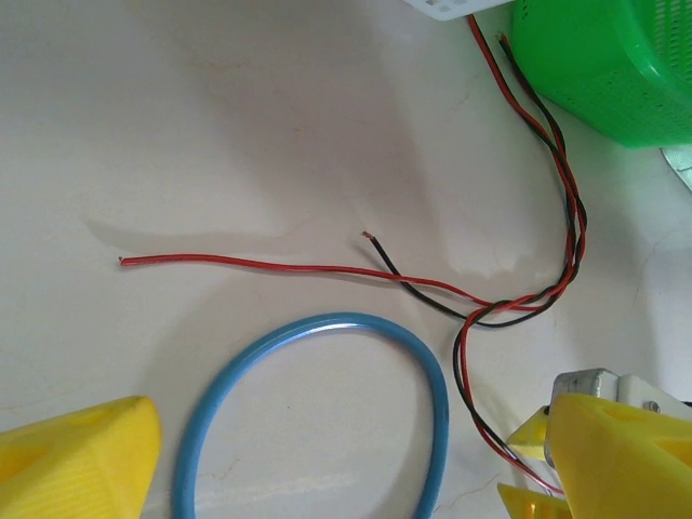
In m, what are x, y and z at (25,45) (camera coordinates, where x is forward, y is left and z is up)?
(0.168, 0.128, 0.085)

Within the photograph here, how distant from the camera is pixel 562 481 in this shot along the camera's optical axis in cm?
9.0

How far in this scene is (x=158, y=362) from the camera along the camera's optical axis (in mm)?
184

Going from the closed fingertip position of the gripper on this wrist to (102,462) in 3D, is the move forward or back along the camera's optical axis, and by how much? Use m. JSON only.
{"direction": "back", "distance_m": 0.019}

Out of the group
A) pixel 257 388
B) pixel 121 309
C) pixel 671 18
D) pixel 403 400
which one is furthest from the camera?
pixel 671 18

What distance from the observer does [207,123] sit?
0.20 m

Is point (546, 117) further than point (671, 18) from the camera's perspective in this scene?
No

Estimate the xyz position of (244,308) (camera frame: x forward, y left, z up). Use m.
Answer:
(0.206, 0.049, -0.024)

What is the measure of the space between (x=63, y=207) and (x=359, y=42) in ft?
0.61

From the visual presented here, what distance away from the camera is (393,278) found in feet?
0.81

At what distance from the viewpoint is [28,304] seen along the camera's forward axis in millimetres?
162

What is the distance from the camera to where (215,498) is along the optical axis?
7.54 inches

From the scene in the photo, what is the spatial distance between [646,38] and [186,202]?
10.70 inches

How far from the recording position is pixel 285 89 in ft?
0.75

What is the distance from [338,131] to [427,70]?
0.09 meters

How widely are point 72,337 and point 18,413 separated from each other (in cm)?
3.1

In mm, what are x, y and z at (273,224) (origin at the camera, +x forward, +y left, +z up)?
(217, 38, 18)

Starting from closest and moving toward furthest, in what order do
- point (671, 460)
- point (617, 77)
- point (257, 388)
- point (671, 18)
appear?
point (671, 460) < point (257, 388) < point (617, 77) < point (671, 18)

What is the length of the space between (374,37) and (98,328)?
0.732ft

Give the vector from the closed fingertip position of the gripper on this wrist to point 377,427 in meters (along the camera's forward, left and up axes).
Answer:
(0.147, -0.016, -0.061)

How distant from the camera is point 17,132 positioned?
0.540 ft

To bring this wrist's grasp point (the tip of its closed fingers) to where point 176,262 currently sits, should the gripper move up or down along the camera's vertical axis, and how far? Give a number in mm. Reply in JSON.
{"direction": "up", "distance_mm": 33}

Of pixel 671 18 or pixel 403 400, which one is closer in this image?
pixel 403 400

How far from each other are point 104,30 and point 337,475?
0.24 metres

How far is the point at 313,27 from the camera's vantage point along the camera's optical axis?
0.24 meters

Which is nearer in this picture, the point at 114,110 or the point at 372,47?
the point at 114,110

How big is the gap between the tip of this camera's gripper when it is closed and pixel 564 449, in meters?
0.04
